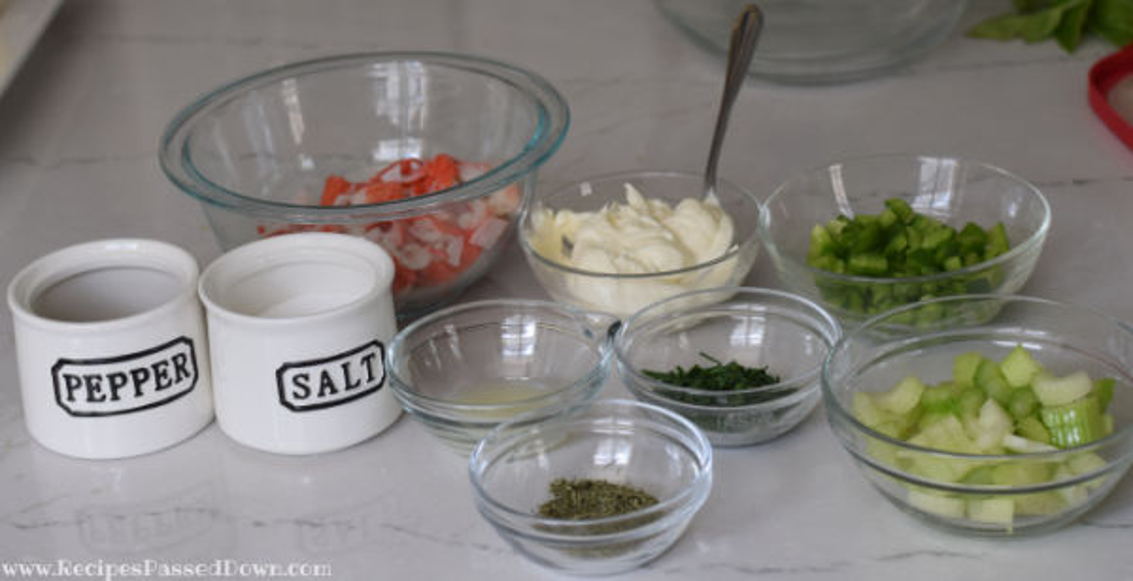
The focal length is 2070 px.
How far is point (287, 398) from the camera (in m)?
0.81
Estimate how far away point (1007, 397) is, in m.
0.77
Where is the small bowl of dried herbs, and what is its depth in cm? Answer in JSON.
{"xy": [593, 485], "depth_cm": 78.4}
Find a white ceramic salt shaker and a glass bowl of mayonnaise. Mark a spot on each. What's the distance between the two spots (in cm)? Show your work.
White ceramic salt shaker: at (301, 342), depth ≈ 79.5 cm
Glass bowl of mayonnaise: at (639, 238), depth ≈ 88.1 cm
Gap in the image plane ≈ 13.9 cm
Depth gap = 88.1 - 79.5 = 8.6 cm
Straight-line distance = √(gap in the image plane² + depth gap²) = √(13.9² + 8.6²) = 16.3 cm
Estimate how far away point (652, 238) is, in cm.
87.8
